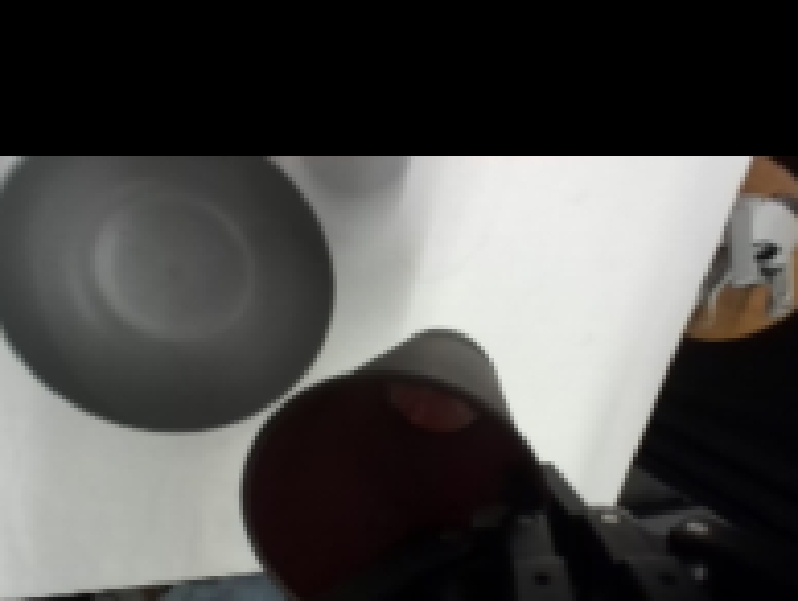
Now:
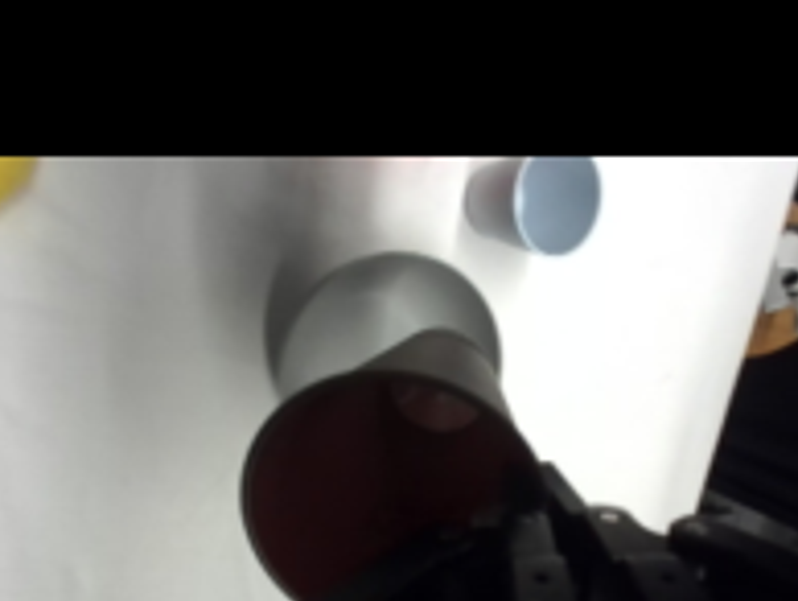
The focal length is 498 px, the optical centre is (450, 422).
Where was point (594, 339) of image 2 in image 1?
[488, 282]
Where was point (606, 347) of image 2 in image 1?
[505, 295]
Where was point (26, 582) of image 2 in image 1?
out of view
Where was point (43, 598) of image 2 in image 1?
out of view
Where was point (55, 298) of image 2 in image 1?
out of view
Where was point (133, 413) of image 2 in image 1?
out of view
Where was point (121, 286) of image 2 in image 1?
out of view
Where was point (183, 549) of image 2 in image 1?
out of view
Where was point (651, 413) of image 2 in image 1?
[563, 381]
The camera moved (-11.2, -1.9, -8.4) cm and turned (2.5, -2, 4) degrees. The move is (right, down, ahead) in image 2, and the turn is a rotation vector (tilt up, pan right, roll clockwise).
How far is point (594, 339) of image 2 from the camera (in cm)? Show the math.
In image 1: (488, 282)
Lens distortion: small
With the camera's turn undone = (488, 282) rotated by (-2.5, 2, -4) degrees = (496, 302)
Parallax in x = 496 - 594 = -98 px
Pixels from centre = 496 - 450 = 46 px
Depth = (focal length * move right - pixels from centre * move ahead) / parallax = (498 * (-11.2) - 46 * (-8.4)) / (-98) = (-5577.6 - (-386.4)) / (-98) = -5191.2 / (-98) = 53.0 cm
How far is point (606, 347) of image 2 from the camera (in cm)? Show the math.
In image 1: (505, 295)
Lens distortion: small
With the camera's turn undone = (505, 295) rotated by (-2.5, 2, -4) degrees = (514, 313)
Parallax in x = 514 - 606 = -92 px
Pixels from centre = 514 - 450 = 64 px
Depth = (focal length * move right - pixels from centre * move ahead) / parallax = (498 * (-11.2) - 64 * (-8.4)) / (-92) = (-5577.6 - (-537.6)) / (-92) = -5040 / (-92) = 54.8 cm
